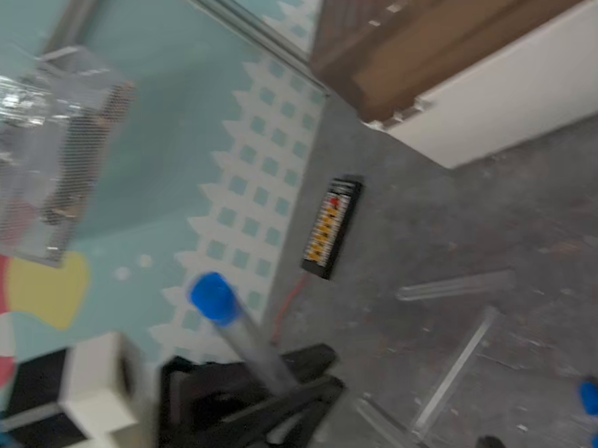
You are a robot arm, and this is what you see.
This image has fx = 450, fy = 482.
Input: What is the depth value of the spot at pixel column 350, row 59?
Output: About 41.1 centimetres.
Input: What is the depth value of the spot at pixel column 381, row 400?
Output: About 50.0 centimetres.
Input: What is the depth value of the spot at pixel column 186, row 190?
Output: About 82.8 centimetres.
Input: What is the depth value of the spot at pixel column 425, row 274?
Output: About 50.8 centimetres.
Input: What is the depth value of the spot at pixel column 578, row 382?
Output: About 32.7 centimetres.
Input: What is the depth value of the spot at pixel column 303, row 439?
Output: About 26.4 centimetres.
